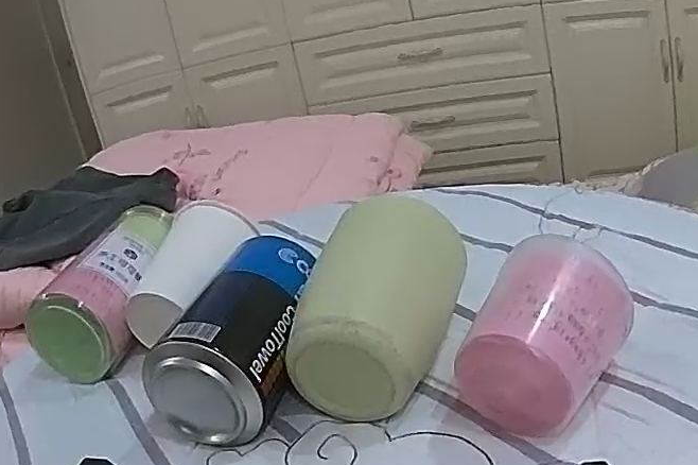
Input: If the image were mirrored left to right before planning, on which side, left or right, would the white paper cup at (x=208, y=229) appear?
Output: right
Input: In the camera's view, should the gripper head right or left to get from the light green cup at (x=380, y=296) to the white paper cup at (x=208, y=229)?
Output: left
